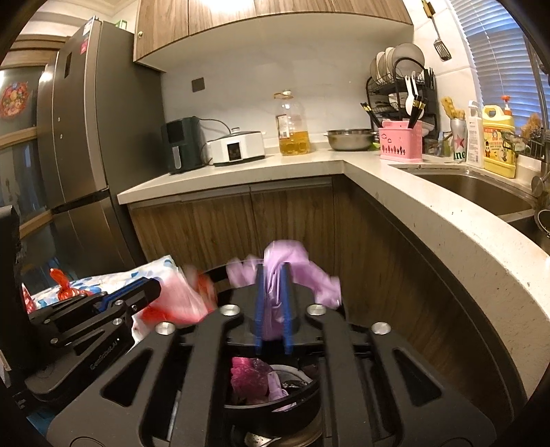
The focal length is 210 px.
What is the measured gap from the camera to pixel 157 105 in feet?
3.470

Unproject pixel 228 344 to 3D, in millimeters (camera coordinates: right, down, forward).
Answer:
(-16, 46, 66)

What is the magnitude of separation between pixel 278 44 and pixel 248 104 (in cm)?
45.4

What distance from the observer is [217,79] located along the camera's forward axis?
105.7 centimetres

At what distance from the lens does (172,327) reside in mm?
67

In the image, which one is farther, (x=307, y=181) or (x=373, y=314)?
(x=307, y=181)

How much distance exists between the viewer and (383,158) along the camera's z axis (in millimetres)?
625

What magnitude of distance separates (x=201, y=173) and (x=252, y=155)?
0.862 feet

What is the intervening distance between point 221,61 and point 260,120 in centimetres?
49.6

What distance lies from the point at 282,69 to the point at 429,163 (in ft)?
3.181

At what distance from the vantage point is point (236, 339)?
6.9cm

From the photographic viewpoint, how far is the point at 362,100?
1.035 metres

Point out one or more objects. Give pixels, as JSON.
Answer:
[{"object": "crumpled purple glove", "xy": [292, 264]}, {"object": "fridge", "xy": [86, 137]}, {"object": "bin", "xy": [275, 409]}]

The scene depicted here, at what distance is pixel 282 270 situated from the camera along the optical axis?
117mm

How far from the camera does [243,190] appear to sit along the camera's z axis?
74.2 centimetres

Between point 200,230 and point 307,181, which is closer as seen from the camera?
point 307,181

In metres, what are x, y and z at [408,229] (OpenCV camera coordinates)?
(0.232, 0.018, 0.302)
